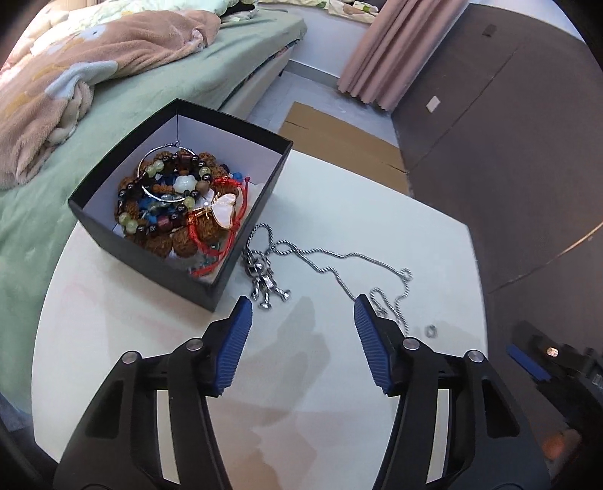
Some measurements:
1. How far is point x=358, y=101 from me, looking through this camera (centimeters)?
Around 141.4 cm
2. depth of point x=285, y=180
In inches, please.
Around 8.4 in
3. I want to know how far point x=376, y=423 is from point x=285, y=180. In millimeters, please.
Around 227 mm
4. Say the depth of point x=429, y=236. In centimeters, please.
Around 24.6 cm
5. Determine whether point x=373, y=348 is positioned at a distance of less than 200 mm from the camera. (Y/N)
Y
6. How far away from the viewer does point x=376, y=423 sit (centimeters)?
Around 13.3 cm
